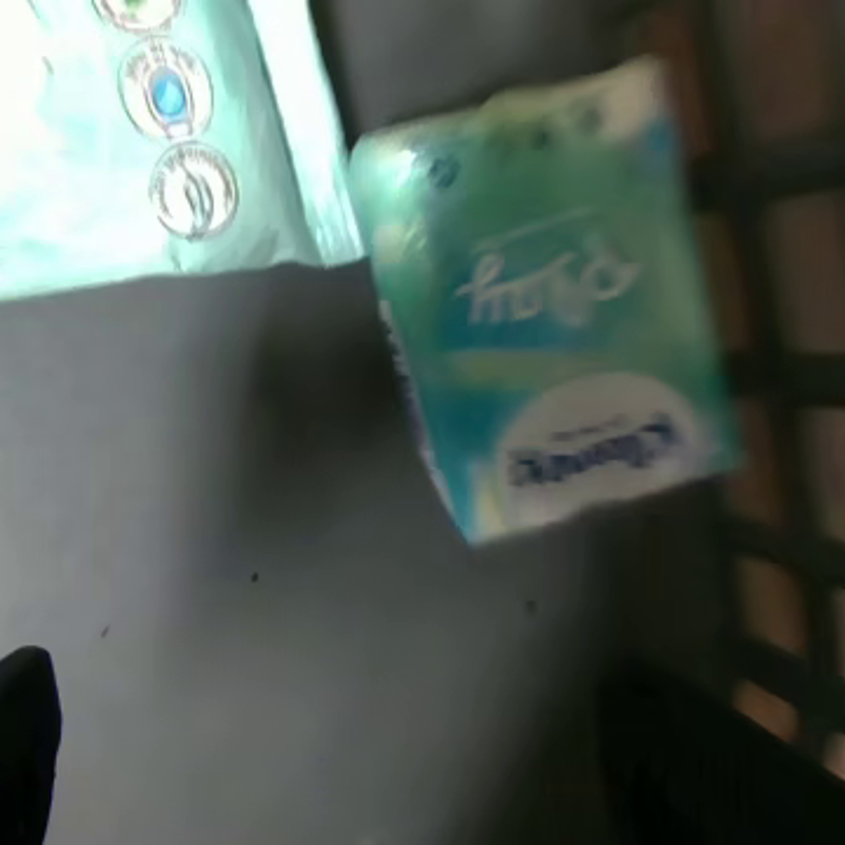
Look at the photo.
alignment move for the white-green package seen at (517,195)? A rough figure will do. Use a full sentence. The lateral and vertical move bringing the gripper in line with the white-green package seen at (517,195) is 33 mm to the right and 51 mm up.
Along the line the hand is pointing, how far ahead of the fingertips does the white-green package seen at (517,195) lie? A rough figure will do. Use a full sentence. Depth-wise, along the approach, the white-green package seen at (517,195) lies in front of the fingers by 59 mm.
